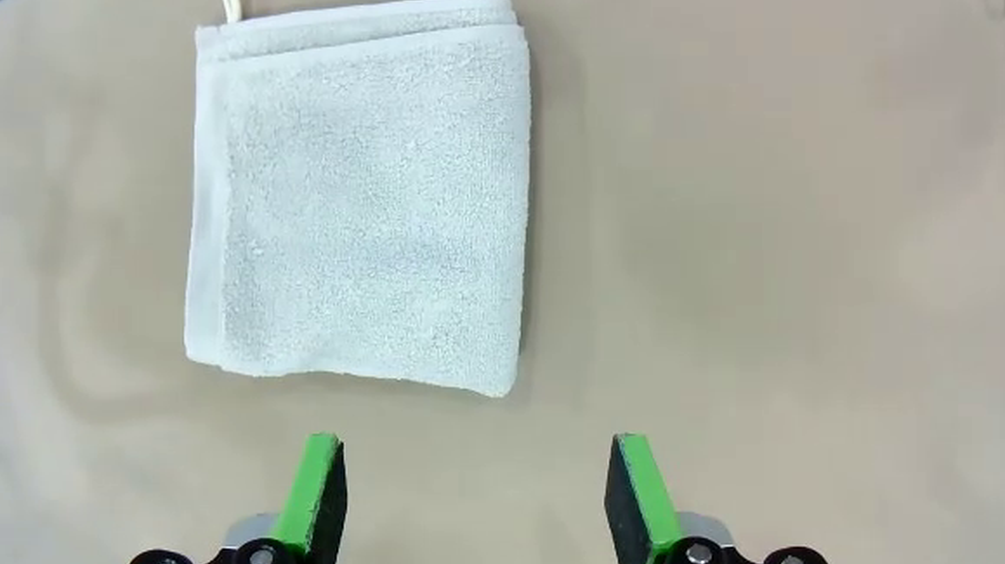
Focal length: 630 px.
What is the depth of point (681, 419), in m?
0.31
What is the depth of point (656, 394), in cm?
31.2
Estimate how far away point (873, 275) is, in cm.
27.2
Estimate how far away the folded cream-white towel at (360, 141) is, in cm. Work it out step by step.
Physical span ≈ 19.3 cm
Edges: (343, 373), (371, 4)
Span in the image = √((371 − 343)² + (373 − 4)²) = 370 px
Depth = focal length × physical span / span in the image = 630 × 19.3 / 370 = 32.9 cm
